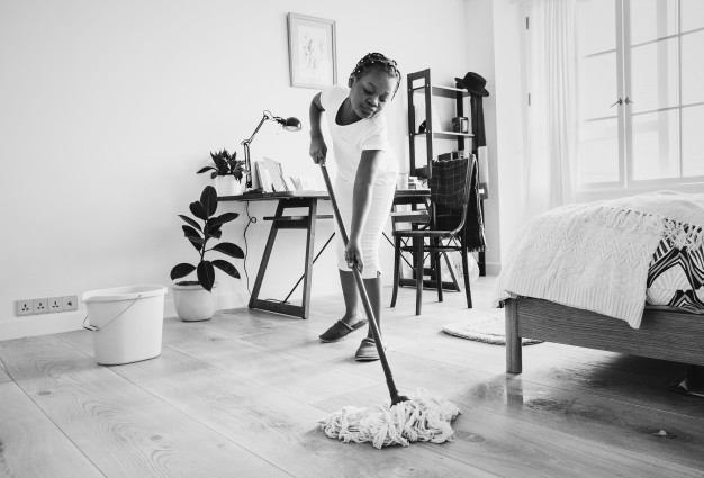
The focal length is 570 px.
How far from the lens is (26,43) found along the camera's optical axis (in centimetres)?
294

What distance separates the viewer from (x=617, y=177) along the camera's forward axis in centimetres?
429

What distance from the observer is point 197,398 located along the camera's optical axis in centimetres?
179

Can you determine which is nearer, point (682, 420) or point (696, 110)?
point (682, 420)

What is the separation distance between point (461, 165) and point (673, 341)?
193 cm

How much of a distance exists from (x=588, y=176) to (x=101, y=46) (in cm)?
350

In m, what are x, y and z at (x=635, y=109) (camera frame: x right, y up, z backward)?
(2.06, 0.94, -4.17)

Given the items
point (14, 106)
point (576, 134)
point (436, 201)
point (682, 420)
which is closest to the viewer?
point (682, 420)

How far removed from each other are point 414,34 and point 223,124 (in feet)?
6.31

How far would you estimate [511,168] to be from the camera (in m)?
4.90

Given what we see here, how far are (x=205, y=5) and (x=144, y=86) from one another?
655 mm

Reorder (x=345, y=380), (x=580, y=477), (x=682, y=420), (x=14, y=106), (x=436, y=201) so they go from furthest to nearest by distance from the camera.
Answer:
(x=436, y=201) → (x=14, y=106) → (x=345, y=380) → (x=682, y=420) → (x=580, y=477)

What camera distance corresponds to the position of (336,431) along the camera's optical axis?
143 centimetres

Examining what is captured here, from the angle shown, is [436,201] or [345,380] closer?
[345,380]

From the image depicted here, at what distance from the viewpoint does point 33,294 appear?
2.96 m

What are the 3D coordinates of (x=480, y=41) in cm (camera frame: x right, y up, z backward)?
(109, 168, -488)

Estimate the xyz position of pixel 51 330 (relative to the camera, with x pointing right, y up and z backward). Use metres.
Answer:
(-1.57, -0.48, -3.00)

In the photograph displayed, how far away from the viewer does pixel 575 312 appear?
1.72 metres

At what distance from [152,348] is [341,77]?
253 cm

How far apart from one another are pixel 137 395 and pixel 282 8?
2.82 meters

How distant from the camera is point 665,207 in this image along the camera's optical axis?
158cm

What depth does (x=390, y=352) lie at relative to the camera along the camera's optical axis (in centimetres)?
229

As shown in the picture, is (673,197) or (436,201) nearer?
(673,197)
